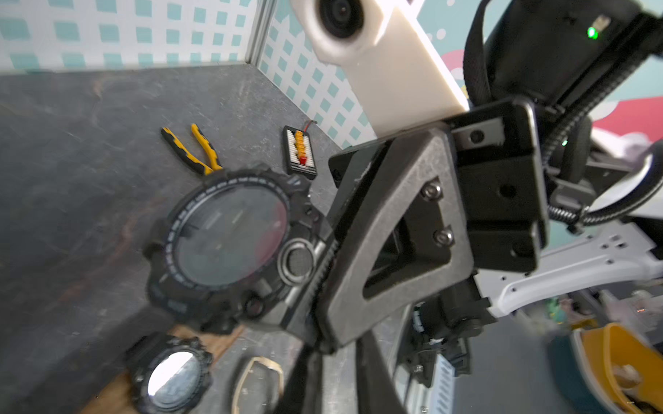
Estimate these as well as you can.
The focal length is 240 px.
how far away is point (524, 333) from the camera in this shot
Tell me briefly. Around 62.0 cm.
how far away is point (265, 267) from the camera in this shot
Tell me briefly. Around 6.8 cm.
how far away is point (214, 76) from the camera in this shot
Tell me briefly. Around 60.8 cm.
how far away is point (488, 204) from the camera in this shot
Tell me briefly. Around 10.8 cm.
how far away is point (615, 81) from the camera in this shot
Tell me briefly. Around 11.2 cm.
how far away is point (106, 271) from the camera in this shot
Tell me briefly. Around 29.5 cm.
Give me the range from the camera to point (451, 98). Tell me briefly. Approximately 11.0 cm.
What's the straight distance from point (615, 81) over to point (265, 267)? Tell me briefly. 17.8 cm
